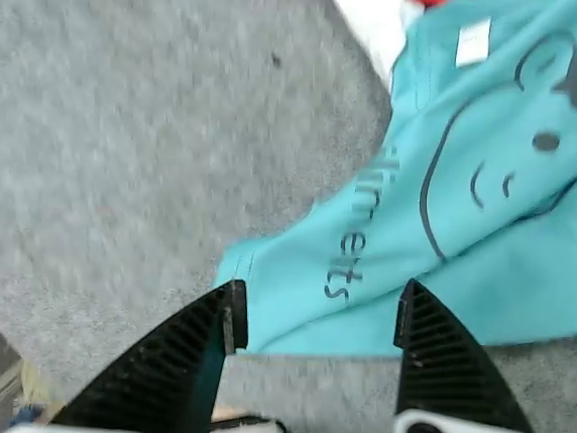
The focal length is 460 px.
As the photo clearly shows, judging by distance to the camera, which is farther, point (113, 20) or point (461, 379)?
point (113, 20)

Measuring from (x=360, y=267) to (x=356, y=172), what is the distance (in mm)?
58

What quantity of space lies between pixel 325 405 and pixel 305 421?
0.047 ft

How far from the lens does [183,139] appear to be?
0.244 meters

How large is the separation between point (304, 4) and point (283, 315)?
0.160m

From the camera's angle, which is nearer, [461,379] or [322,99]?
[461,379]

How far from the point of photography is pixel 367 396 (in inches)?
10.12

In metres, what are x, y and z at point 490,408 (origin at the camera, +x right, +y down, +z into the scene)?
(0.036, 0.034, 0.084)

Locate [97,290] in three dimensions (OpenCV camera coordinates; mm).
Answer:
(-106, 41, 250)

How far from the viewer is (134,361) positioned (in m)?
0.094

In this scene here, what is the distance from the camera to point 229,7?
0.239 m

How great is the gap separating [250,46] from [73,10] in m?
0.095

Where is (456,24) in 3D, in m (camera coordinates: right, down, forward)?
(0.080, -0.091, 0.224)

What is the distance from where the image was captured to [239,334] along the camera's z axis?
12.2cm

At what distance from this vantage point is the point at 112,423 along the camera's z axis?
8.0 cm

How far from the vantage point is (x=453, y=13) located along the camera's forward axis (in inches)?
8.82

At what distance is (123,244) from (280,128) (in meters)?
0.107

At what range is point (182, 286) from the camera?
25.1cm

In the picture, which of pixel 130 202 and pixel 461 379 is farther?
pixel 130 202

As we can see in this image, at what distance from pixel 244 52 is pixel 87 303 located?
6.34 inches

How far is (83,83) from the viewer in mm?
241
